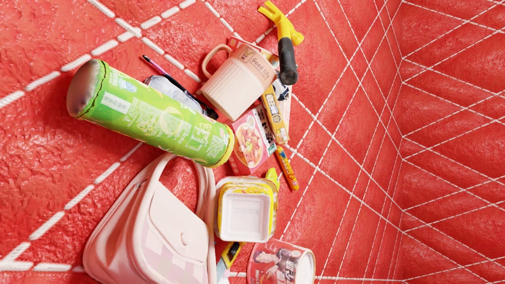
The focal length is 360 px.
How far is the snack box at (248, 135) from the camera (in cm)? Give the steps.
Endpoints: (238, 118), (256, 169)
True span ≈ 10.6 cm
Span in pixels = √((256 - 238)² + (169 - 118)²) = 54 px
Distance = focal length × true span / span in pixels = 360 × 10.6 / 54 = 70.7 cm
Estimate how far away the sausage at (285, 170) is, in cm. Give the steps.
Endpoints: (276, 146), (296, 190)
True span ≈ 11.8 cm
Span in pixels = √((296 - 276)² + (190 - 146)²) = 48 px
Distance = focal length × true span / span in pixels = 360 × 11.8 / 48 = 88.5 cm
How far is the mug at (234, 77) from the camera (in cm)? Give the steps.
Endpoints: (208, 100), (258, 50)
True span ≈ 11.9 cm
Span in pixels = √((258 - 208)² + (100 - 50)²) = 71 px
Distance = focal length × true span / span in pixels = 360 × 11.9 / 71 = 60.3 cm
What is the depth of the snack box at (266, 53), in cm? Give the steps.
Endpoints: (228, 39), (279, 66)
True span ≈ 11.6 cm
Span in pixels = √((279 - 228)² + (66 - 39)²) = 58 px
Distance = focal length × true span / span in pixels = 360 × 11.6 / 58 = 72.0 cm
